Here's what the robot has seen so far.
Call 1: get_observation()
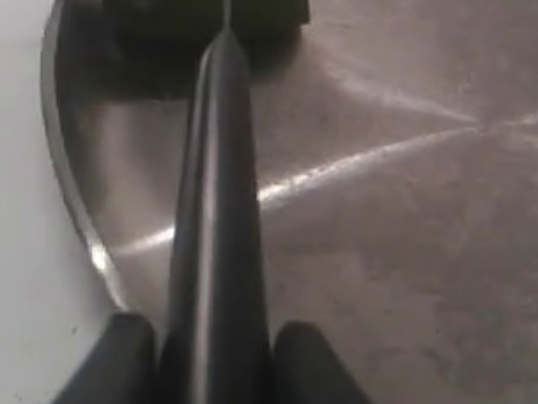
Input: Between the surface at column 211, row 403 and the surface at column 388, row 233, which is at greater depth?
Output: Between the surface at column 211, row 403 and the surface at column 388, row 233, the more distant from the lens is the surface at column 388, row 233.
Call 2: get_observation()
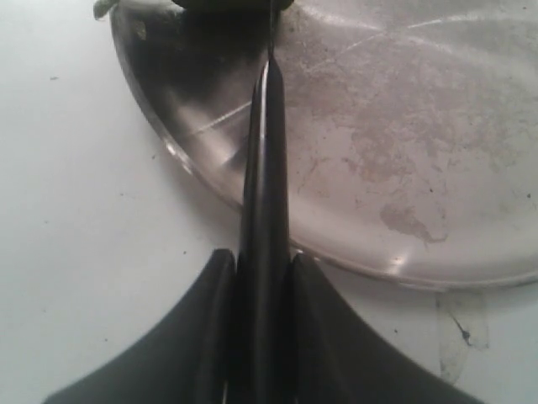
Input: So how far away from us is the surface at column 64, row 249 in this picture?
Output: The surface at column 64, row 249 sits 15.3 centimeters from the camera.
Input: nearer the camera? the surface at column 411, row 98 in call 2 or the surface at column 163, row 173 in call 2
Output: Of the surface at column 411, row 98 in call 2 and the surface at column 163, row 173 in call 2, the one in front from the camera's view is the surface at column 163, row 173 in call 2.
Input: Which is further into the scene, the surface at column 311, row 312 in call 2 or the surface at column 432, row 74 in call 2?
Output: From the camera's viewpoint, the farther of the surface at column 311, row 312 in call 2 and the surface at column 432, row 74 in call 2 is the surface at column 432, row 74 in call 2.
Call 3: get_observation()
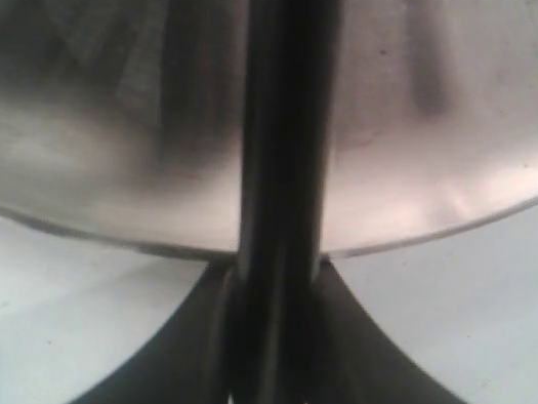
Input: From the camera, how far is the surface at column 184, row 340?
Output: From the viewpoint of this photo, the surface at column 184, row 340 is 8.7 centimeters away.
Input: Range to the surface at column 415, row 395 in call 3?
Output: The scene depth at the surface at column 415, row 395 in call 3 is 7.5 centimeters.
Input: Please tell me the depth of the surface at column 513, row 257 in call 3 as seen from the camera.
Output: From the lens, the surface at column 513, row 257 in call 3 is about 16.2 centimeters away.
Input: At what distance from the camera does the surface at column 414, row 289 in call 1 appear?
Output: The z-distance from the camera to the surface at column 414, row 289 in call 1 is 23.1 centimeters.
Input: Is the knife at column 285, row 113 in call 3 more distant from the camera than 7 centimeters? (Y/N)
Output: Y
